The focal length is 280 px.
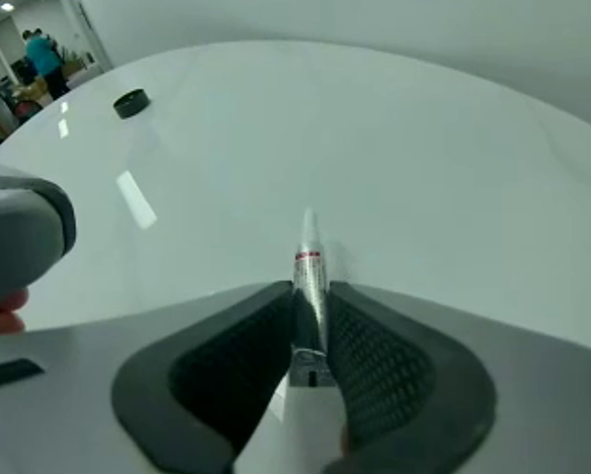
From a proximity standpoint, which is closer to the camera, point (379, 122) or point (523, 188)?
point (523, 188)

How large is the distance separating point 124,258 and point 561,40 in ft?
1.268

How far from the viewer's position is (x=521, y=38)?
0.531 ft

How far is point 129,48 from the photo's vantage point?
125.4cm

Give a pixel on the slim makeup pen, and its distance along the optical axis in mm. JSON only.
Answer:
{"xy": [309, 260], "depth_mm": 127}

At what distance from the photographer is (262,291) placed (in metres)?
0.114

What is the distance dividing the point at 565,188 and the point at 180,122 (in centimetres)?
35.9

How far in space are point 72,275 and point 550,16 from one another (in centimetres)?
43.6

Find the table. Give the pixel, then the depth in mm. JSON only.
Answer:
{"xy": [512, 179], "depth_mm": 149}

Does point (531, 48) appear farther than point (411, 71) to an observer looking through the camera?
No

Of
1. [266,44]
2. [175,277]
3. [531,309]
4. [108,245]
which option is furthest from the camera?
[266,44]

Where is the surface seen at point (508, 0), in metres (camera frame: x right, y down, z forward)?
(0.179, -0.182, 0.145)

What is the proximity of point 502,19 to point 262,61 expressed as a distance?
306 millimetres

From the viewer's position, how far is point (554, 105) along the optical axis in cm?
18.3

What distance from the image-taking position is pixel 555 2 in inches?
4.70

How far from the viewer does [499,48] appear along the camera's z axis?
0.183 meters

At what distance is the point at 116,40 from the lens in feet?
4.756

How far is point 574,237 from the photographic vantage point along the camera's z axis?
0.391 ft

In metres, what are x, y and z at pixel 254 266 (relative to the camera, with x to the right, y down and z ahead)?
(-0.024, 0.018, 0.173)
